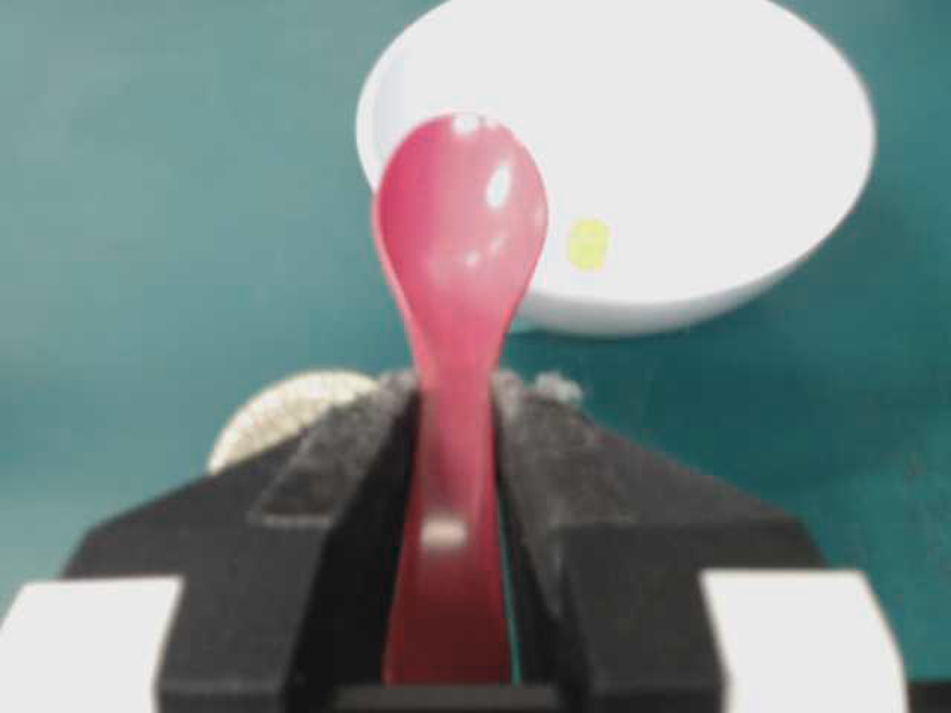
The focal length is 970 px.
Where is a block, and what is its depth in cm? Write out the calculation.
Position in the image: (590, 242)
Endpoints: (589, 219), (589, 271)
Span in pixels = 271 - 219 = 52 px
True span: about 1.8 cm
Depth = focal length * true span / span in pixels = 970 * 1.8 / 52 = 33.6 cm
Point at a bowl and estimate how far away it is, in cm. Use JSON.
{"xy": [669, 103], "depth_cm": 35.2}
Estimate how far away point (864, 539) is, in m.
0.274
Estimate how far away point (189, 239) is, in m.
0.352
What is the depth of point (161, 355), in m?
0.319
